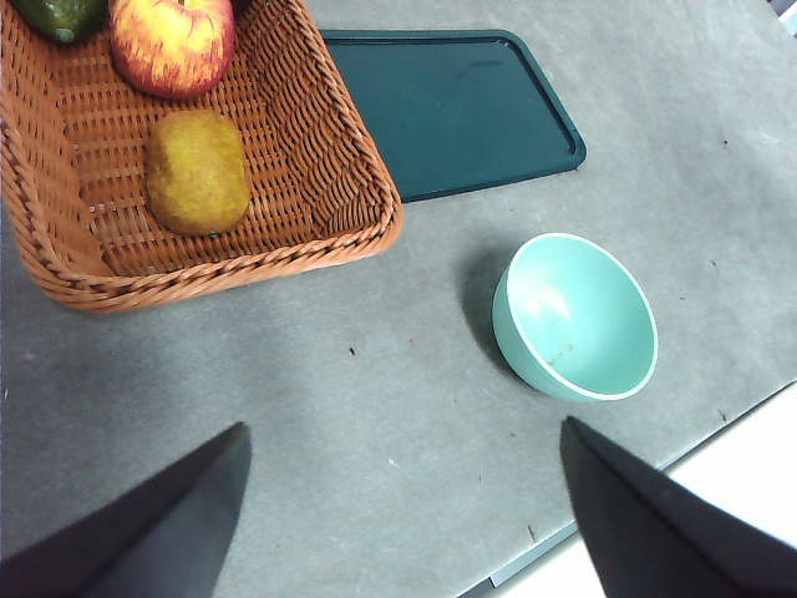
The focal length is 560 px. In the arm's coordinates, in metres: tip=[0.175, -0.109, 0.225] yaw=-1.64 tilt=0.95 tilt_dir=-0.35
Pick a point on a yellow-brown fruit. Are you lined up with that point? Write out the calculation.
Yellow-brown fruit: pixel (196, 172)
Where the gripper would land, going straight down: (266, 556)
Offset right in the picture ~ -0.069 m
Offset up in the picture ~ 0.177 m
Picture right, in the arm's axes = (cos(yaw), sin(yaw)) = (cos(-1.64), sin(-1.64)) = (-0.069, -0.998)
Picture up, in the arm's axes = (-sin(yaw), cos(yaw)) = (0.998, -0.069)
Move = offset right * picture right + offset up * picture up = -0.069 * (-0.069, -0.998) + 0.177 * (0.998, -0.069) = (0.181, 0.057) m
Target = tip + move = (0.175, -0.109) + (0.181, 0.057) = (0.356, -0.052) m
Length of the move = sqrt(0.181**2 + 0.057**2) = 0.190 m
Lined up (within 0.02 m)? 0.190 >= 0.02, so no
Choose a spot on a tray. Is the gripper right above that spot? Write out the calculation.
Tray: pixel (455, 112)
Where the gripper would land, going straight down: (266, 556)
Offset right in the picture ~ 0.115 m
Offset up in the picture ~ 0.354 m
Picture right, in the arm's axes = (cos(yaw), sin(yaw)) = (cos(-1.64), sin(-1.64)) = (-0.069, -0.998)
Picture up, in the arm's axes = (-sin(yaw), cos(yaw)) = (0.998, -0.069)
Move = offset right * picture right + offset up * picture up = 0.115 * (-0.069, -0.998) + 0.354 * (0.998, -0.069) = (0.345, -0.139) m
Target = tip + move = (0.175, -0.109) + (0.345, -0.139) = (0.520, -0.248) m
Length of the move = sqrt(0.345**2 + (-0.139)**2) = 0.372 m
Lined up (within 0.02 m)? 0.372 >= 0.02, so no
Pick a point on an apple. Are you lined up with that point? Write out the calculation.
Apple: pixel (171, 42)
Where the gripper would land, going straight down: (266, 556)
Offset right in the picture ~ -0.097 m
Offset up in the picture ~ 0.251 m
Picture right, in the arm's axes = (cos(yaw), sin(yaw)) = (cos(-1.64), sin(-1.64)) = (-0.069, -0.998)
Picture up, in the arm's axes = (-sin(yaw), cos(yaw)) = (0.998, -0.069)
Move = offset right * picture right + offset up * picture up = -0.097 * (-0.069, -0.998) + 0.251 * (0.998, -0.069) = (0.257, 0.079) m
Target = tip + move = (0.175, -0.109) + (0.257, 0.079) = (0.432, -0.030) m
Length of the move = sqrt(0.257**2 + 0.079**2) = 0.269 m
Lined up (within 0.02 m)? 0.269 >= 0.02, so no
